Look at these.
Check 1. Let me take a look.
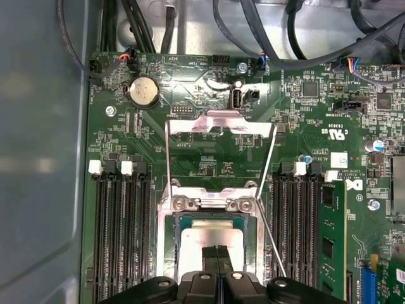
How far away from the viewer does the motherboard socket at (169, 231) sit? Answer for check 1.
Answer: 17.6 centimetres
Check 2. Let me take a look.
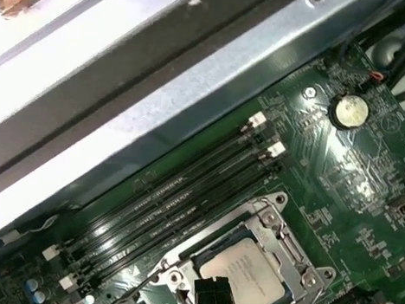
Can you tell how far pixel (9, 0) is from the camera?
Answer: 23.9 centimetres
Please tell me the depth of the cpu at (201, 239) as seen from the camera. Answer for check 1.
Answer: 15.8 centimetres
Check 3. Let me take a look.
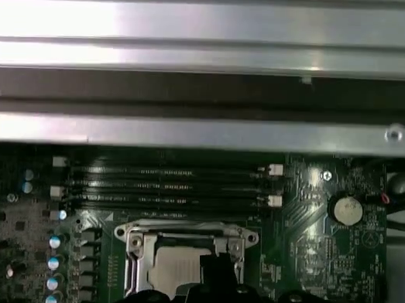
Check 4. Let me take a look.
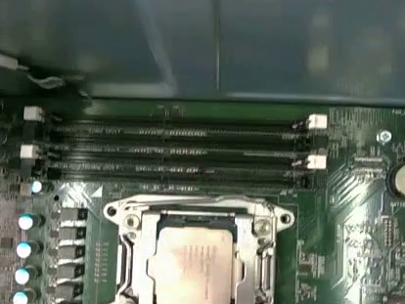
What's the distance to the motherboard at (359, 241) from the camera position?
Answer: 20.3 centimetres
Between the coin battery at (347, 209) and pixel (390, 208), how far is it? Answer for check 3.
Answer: 4.2 centimetres
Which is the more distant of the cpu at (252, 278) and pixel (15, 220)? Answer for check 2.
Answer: the cpu at (252, 278)
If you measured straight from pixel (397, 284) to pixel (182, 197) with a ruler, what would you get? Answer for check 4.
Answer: 12.3 centimetres
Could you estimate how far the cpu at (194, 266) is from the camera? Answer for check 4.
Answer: 19.6 centimetres
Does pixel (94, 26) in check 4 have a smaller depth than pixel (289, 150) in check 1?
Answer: yes
